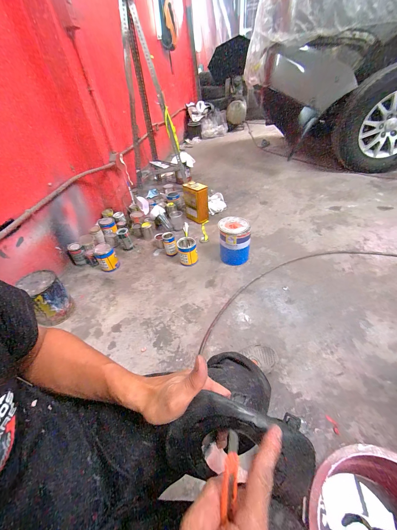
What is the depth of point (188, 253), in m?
1.157
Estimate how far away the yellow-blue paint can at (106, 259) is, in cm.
120.1
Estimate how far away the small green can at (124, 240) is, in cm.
135.6
